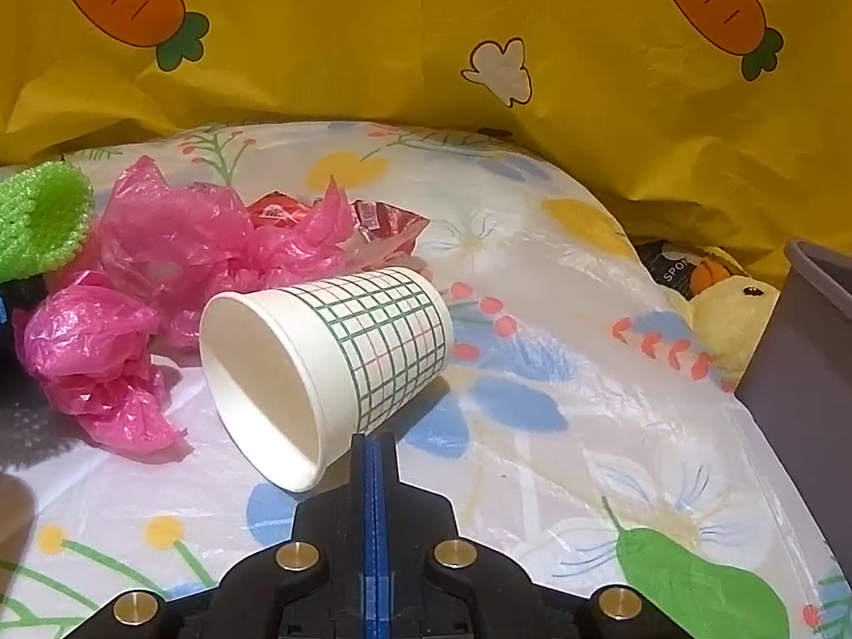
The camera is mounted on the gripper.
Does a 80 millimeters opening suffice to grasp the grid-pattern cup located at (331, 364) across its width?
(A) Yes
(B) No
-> A
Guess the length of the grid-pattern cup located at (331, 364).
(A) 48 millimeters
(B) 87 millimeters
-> B
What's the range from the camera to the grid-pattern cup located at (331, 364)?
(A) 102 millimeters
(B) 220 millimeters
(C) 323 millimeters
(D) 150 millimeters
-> D
